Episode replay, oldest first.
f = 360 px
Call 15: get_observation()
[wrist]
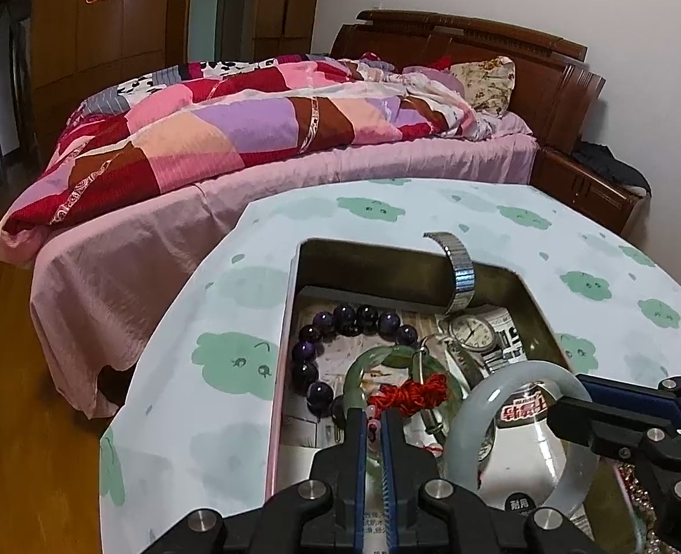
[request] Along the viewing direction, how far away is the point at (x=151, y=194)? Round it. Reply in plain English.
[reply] In this image, the depth of the point at (x=151, y=194) is roughly 26 in.
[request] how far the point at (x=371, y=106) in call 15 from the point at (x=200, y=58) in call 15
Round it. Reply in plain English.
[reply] The distance from the point at (x=371, y=106) in call 15 to the point at (x=200, y=58) in call 15 is 123 in.
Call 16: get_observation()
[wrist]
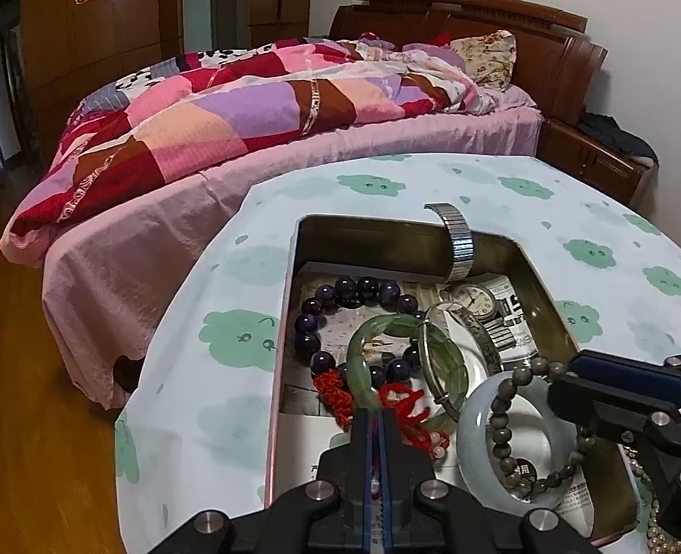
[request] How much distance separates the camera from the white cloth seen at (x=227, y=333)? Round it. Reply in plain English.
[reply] The distance between the lens and the white cloth seen at (x=227, y=333) is 8 in.
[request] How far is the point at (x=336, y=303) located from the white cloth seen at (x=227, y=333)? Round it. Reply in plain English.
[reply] The vector from the point at (x=336, y=303) to the white cloth seen at (x=227, y=333) has a length of 3 in.
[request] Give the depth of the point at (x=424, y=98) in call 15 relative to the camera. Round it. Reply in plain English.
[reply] The distance from the camera to the point at (x=424, y=98) in call 15 is 50 in.
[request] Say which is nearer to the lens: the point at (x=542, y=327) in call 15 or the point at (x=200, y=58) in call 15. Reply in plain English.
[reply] Between the point at (x=542, y=327) in call 15 and the point at (x=200, y=58) in call 15, the one closer to the camera is the point at (x=542, y=327) in call 15.
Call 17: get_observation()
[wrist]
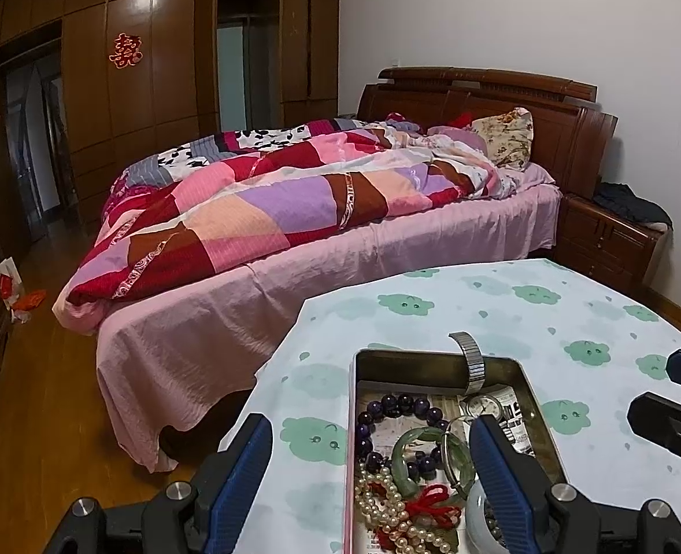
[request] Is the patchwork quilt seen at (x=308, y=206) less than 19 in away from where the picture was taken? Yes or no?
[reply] No
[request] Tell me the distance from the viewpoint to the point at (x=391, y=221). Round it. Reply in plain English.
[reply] The point at (x=391, y=221) sits 42 in from the camera.
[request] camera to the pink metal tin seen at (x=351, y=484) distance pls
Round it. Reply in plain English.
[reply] Along the camera's viewing axis, the pink metal tin seen at (x=351, y=484) is 7 in out.
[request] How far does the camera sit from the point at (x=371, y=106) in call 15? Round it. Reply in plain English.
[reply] Along the camera's viewing axis, the point at (x=371, y=106) in call 15 is 42 in out.
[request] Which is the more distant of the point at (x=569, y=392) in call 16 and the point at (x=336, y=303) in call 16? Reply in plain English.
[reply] Between the point at (x=569, y=392) in call 16 and the point at (x=336, y=303) in call 16, the more distant from the lens is the point at (x=336, y=303) in call 16.
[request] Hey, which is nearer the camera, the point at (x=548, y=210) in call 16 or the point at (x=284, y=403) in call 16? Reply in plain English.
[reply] For the point at (x=548, y=210) in call 16 versus the point at (x=284, y=403) in call 16, closer to the camera is the point at (x=284, y=403) in call 16.
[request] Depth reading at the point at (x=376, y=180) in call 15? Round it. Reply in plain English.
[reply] The camera is separated from the point at (x=376, y=180) in call 15 by 16 in.
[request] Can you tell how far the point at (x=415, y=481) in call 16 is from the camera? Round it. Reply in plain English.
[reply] Seen from the camera, the point at (x=415, y=481) in call 16 lies at a depth of 3 in.
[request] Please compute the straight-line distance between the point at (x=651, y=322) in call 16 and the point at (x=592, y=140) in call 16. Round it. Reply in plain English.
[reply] Taking depth into account, the point at (x=651, y=322) in call 16 and the point at (x=592, y=140) in call 16 are 58 in apart.
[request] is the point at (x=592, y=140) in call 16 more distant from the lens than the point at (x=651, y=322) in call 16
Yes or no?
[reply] Yes
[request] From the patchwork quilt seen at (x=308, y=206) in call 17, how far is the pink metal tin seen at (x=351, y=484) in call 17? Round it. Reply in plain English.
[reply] Between the patchwork quilt seen at (x=308, y=206) in call 17 and the pink metal tin seen at (x=351, y=484) in call 17, the distance is 33 in.
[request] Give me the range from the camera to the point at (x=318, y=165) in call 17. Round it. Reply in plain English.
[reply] The point at (x=318, y=165) in call 17 has a depth from the camera of 48 in.
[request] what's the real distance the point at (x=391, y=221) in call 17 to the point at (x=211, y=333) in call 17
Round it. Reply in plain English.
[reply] A string stretched from the point at (x=391, y=221) in call 17 to the point at (x=211, y=333) in call 17 would measure 24 in.
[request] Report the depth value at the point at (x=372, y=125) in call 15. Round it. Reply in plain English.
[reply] From where the picture was taken, the point at (x=372, y=125) in call 15 is about 40 in away.
